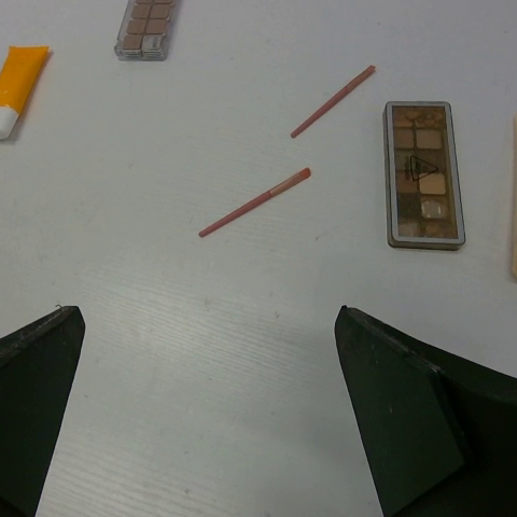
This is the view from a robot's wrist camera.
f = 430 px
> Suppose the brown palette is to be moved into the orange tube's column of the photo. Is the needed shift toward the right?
no
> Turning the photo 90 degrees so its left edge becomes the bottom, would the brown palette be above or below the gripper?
above
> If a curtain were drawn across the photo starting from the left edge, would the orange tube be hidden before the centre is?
yes
